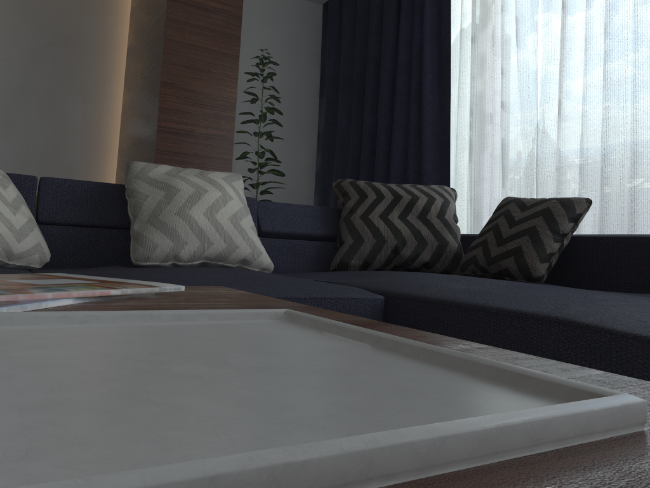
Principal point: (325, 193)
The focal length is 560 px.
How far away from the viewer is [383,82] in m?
4.02

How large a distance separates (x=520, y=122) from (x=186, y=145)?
73.4 inches

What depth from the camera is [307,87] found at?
15.9ft

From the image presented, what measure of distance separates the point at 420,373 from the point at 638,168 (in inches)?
103

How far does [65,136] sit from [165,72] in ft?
4.07

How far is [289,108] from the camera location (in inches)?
186

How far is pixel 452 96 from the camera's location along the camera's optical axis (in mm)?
3579

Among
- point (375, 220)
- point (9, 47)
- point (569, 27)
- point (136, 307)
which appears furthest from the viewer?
point (9, 47)

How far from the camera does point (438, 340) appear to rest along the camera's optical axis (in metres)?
0.42

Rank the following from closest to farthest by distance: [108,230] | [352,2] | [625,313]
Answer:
[625,313] → [108,230] → [352,2]

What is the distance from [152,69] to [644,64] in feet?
8.54

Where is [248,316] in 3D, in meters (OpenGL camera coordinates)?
(-0.06, -0.10, -0.45)

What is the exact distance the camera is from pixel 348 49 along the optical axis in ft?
14.9

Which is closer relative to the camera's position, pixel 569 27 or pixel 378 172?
pixel 569 27

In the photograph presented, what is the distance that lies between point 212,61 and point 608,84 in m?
2.11

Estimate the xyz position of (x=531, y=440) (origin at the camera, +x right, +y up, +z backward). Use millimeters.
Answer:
(68, -81, -185)

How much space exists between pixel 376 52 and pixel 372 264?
232cm

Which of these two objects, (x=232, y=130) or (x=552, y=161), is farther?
(x=232, y=130)

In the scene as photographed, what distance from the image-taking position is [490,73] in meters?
3.37

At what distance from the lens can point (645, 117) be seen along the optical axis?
2.51m

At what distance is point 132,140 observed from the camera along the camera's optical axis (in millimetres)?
3594

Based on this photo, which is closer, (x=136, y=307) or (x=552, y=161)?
(x=136, y=307)

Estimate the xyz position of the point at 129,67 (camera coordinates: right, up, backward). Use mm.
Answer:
(-1372, 884, -3929)
